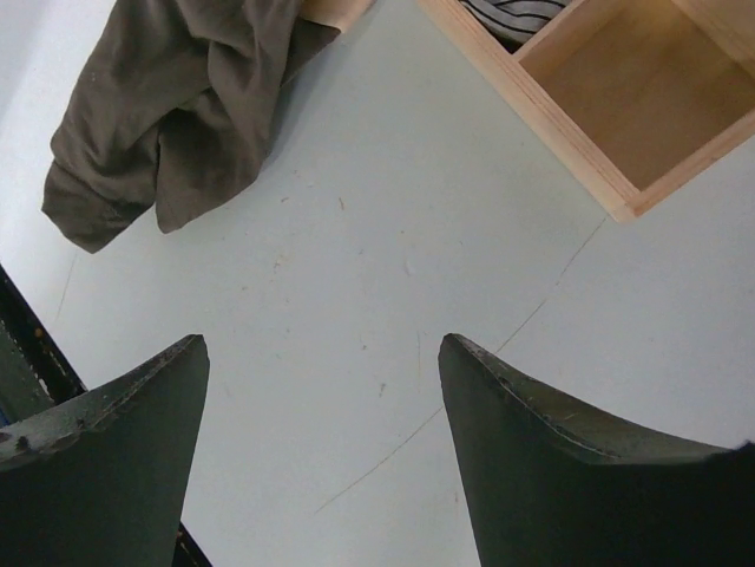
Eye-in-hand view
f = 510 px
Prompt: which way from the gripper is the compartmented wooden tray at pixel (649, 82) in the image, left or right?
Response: right

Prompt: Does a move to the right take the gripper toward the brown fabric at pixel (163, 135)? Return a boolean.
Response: false

